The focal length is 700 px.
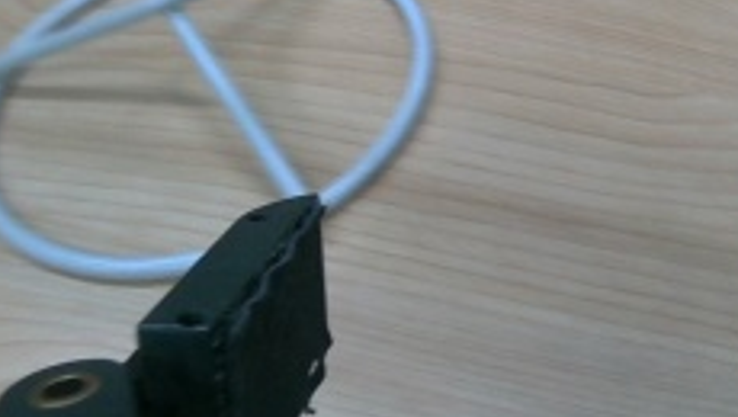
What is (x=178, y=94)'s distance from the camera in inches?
8.62

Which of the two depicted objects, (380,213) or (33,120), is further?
(33,120)

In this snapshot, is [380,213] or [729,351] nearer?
[729,351]

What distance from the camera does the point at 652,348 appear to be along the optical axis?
0.144 meters

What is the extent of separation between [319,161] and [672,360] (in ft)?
0.339

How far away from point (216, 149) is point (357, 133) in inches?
1.55

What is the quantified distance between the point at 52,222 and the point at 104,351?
0.045 metres

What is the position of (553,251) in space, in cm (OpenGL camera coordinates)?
(4.4, -1.0, -16.3)

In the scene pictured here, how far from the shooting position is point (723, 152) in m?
0.170

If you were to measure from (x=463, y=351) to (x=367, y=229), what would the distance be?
41mm

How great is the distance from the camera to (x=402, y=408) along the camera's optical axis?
14.8 centimetres

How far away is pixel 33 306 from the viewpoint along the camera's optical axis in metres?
0.182

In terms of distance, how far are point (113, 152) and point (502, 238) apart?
0.113 metres

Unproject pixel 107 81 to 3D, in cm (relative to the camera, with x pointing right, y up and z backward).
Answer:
(-7.8, 3.9, -22.7)

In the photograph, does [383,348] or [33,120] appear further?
[33,120]

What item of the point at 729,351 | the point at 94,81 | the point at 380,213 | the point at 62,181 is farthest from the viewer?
the point at 94,81

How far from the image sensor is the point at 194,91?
0.218 m

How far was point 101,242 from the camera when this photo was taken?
191mm

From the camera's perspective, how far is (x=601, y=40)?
0.201 metres

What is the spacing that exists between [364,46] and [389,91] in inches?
0.86

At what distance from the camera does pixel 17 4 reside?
260 millimetres

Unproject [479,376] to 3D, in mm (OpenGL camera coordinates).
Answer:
(24, -36, -149)

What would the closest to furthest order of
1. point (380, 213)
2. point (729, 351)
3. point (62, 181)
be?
point (729, 351)
point (380, 213)
point (62, 181)
